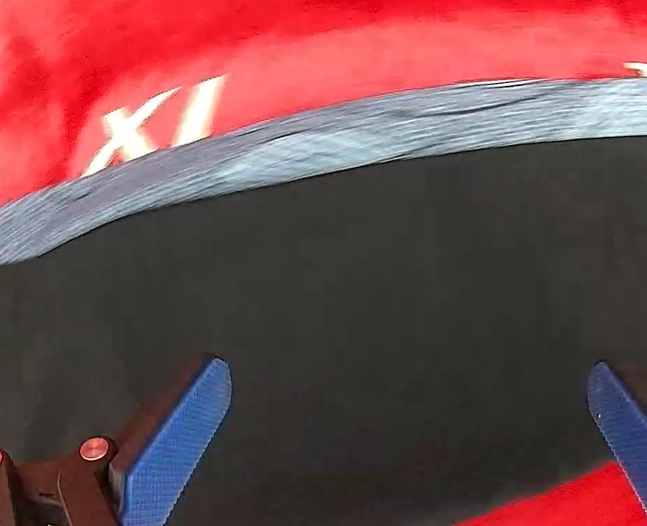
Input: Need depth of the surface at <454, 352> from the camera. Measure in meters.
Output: 0.145 meters
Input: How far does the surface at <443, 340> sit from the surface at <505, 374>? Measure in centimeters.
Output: 2.6 centimeters
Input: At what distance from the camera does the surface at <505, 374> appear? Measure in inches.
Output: 5.5 inches
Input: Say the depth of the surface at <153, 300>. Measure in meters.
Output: 0.167 meters
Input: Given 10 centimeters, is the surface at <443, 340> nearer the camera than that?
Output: no
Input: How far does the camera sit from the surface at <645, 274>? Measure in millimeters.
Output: 140 millimeters
